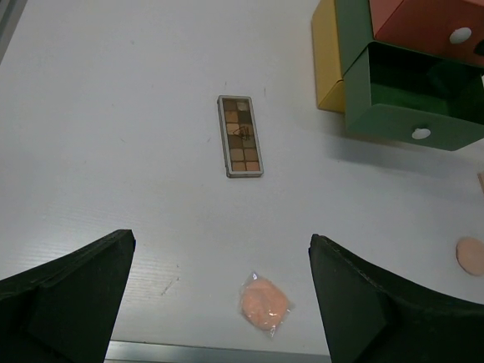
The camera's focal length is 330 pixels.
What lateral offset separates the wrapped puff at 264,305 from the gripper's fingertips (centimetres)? Right by 4.4 centimetres.
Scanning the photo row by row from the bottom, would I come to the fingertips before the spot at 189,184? Yes.
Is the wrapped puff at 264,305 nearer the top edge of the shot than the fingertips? No.
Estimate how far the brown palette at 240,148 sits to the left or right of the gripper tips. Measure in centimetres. Right by 1.5 centimetres.
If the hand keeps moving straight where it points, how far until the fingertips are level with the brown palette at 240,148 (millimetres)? 279 millimetres.
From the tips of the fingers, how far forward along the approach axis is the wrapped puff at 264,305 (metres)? 0.078 metres.
